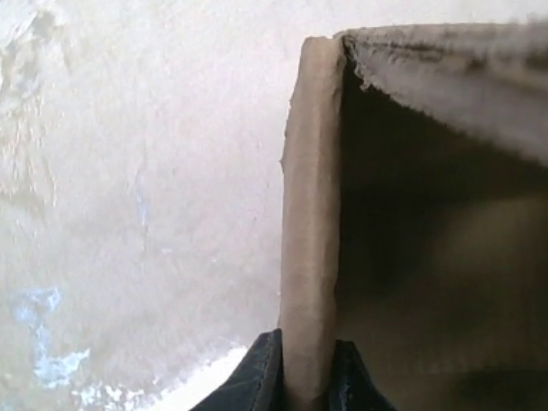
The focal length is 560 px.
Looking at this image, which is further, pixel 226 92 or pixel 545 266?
pixel 226 92

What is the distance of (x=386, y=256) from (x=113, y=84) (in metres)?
0.19

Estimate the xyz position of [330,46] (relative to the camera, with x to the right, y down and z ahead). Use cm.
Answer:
(1.3, -3.5, 12.6)

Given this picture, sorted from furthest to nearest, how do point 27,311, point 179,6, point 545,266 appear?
point 179,6, point 27,311, point 545,266

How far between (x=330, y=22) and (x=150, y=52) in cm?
10.8

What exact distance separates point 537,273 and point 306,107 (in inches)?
8.50

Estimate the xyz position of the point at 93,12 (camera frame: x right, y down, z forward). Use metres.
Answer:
(-0.107, -0.115, 0.359)

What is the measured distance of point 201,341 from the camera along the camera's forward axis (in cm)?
30.8

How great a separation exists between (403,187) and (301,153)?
15.4cm

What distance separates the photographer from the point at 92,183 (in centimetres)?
33.6

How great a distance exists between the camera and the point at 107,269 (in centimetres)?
32.4

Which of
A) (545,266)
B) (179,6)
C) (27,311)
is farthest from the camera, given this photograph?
(179,6)

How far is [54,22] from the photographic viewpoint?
1.184 feet

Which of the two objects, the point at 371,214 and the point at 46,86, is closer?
the point at 371,214

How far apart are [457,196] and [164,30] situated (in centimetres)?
19.9

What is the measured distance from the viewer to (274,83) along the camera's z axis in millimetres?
334

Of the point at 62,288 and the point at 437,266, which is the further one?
the point at 62,288

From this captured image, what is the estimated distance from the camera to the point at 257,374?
0.363 feet

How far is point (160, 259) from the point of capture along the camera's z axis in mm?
321

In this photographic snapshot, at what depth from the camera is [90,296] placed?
32.2cm

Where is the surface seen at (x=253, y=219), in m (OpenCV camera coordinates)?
(-0.011, 0.008, 0.319)

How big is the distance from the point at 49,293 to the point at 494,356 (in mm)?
249

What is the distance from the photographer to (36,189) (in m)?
0.34
